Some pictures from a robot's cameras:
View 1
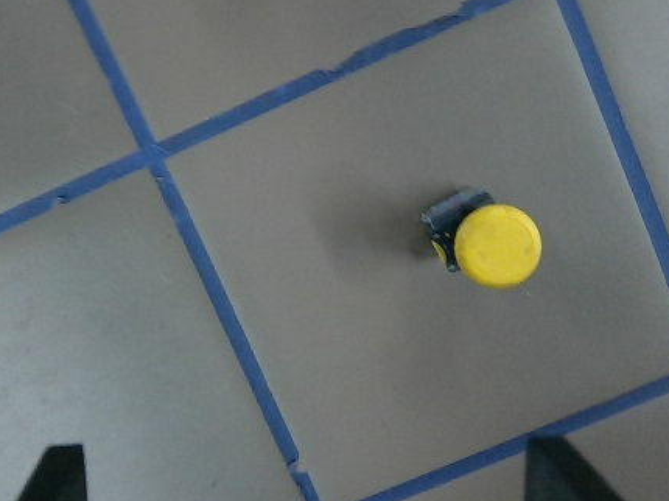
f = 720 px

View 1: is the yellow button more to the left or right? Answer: right
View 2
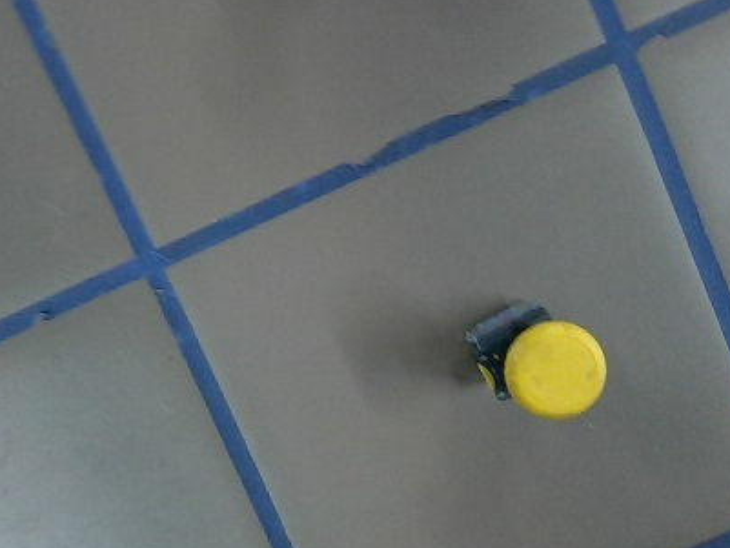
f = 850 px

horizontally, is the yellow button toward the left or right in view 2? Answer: right
